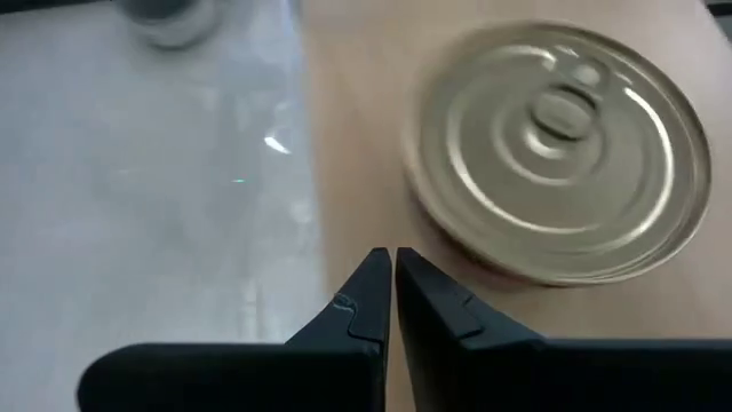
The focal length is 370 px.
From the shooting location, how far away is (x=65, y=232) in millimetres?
308

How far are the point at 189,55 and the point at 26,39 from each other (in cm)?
18.2

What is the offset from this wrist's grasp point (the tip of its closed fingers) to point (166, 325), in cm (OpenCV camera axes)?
(-16.0, 7.1, 16.9)

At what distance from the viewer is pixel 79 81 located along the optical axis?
37.0cm

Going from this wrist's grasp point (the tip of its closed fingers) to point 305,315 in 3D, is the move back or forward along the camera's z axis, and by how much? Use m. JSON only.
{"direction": "forward", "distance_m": 0.169}

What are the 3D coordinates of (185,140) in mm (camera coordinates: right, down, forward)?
(-164, -60, 340)

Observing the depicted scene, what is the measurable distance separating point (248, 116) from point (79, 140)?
0.158m

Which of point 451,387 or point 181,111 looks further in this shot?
point 181,111

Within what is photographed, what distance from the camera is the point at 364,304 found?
0.071 m

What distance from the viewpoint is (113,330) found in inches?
10.93

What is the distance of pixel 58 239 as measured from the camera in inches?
12.06

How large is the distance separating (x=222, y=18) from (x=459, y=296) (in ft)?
1.397

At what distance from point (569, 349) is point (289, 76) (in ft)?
1.212

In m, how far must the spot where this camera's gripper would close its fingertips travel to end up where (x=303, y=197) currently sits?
0.217

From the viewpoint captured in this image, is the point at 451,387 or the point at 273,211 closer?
the point at 451,387

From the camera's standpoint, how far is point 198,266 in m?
0.295

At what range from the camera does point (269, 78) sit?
365 mm

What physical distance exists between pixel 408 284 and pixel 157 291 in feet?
0.878

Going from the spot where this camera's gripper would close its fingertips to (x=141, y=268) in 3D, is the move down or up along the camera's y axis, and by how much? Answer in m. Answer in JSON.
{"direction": "down", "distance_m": 0.031}

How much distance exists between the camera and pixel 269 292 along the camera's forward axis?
0.285 metres

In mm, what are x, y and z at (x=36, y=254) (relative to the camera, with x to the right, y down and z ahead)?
(-269, 40, 302)

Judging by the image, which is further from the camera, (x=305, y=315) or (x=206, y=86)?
(x=206, y=86)

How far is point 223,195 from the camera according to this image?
0.318 m

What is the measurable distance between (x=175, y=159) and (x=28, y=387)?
0.197 meters

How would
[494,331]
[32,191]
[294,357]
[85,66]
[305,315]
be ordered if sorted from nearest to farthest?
1. [294,357]
2. [494,331]
3. [305,315]
4. [32,191]
5. [85,66]

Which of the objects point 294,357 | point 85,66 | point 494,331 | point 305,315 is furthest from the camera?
point 85,66

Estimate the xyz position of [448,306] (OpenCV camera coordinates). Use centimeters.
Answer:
(1.6, 1.9, 7.1)
